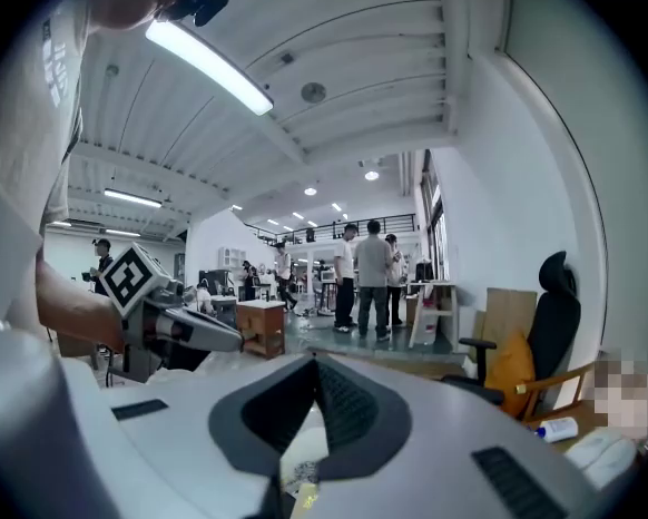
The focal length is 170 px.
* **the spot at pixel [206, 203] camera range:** 340.0 cm
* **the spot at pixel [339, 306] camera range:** 249.6 cm
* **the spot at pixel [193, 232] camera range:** 374.8 cm
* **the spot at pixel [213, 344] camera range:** 14.9 cm
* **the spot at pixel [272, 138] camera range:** 174.8 cm
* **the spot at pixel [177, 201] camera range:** 298.3 cm
